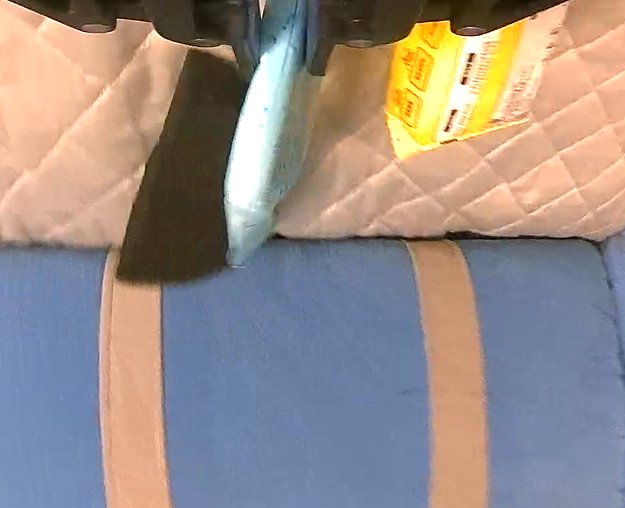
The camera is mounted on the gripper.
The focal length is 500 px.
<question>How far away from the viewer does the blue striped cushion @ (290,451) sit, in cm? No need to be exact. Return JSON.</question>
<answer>{"estimate_cm": 31}</answer>
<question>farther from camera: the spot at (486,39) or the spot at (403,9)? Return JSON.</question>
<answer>{"estimate": "spot at (486,39)"}</answer>
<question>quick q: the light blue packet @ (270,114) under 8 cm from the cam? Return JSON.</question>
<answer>{"estimate": false}</answer>
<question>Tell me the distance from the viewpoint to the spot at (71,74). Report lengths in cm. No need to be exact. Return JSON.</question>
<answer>{"estimate_cm": 21}</answer>
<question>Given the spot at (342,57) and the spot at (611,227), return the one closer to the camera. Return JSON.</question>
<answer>{"estimate": "spot at (342,57)"}</answer>
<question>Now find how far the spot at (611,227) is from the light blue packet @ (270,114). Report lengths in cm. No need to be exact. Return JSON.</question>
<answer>{"estimate_cm": 41}</answer>
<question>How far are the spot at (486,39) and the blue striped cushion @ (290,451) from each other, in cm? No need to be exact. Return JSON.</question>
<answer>{"estimate_cm": 26}</answer>
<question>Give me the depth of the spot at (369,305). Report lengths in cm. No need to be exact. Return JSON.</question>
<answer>{"estimate_cm": 34}</answer>
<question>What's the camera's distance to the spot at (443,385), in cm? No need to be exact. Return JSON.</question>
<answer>{"estimate_cm": 34}</answer>
